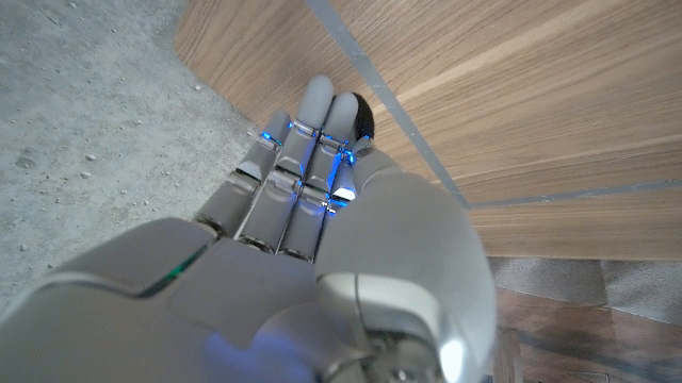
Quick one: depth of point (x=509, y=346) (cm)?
50.3
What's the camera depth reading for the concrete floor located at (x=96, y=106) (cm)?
26.9
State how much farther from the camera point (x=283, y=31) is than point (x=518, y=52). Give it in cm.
4.3
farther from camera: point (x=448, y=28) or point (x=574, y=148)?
point (x=574, y=148)
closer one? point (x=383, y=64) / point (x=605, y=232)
point (x=383, y=64)
